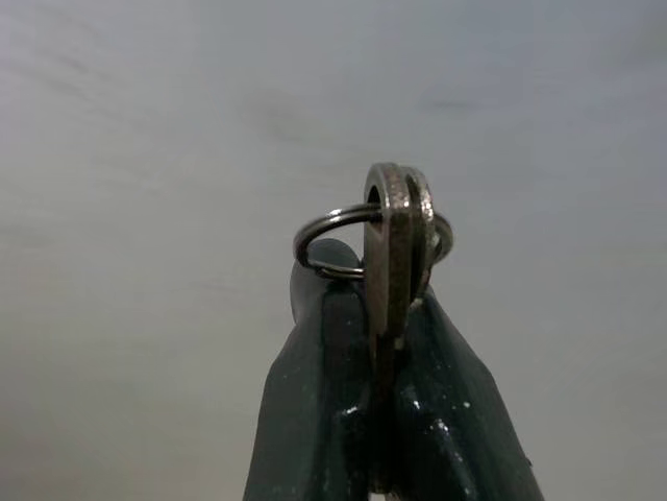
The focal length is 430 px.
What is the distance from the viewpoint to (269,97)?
382mm

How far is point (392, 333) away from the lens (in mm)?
64

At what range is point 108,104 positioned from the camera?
16.59 inches

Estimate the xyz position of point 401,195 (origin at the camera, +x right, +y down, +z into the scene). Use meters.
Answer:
(0.010, -0.009, 0.063)

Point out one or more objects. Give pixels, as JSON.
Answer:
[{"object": "thin split ring", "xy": [322, 223]}, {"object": "keys", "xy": [398, 251]}]

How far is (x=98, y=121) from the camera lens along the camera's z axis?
1.417ft

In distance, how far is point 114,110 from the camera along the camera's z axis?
423 mm

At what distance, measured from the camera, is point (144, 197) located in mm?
461

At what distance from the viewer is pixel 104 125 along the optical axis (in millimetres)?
432

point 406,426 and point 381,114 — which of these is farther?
point 381,114

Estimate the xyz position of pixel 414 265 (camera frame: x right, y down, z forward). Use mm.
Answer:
(12, 2, 65)

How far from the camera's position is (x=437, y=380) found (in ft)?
0.200

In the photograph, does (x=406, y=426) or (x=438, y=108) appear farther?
(x=438, y=108)

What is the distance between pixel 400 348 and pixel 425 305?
0.010m

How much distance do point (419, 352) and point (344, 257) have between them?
3.1 cm
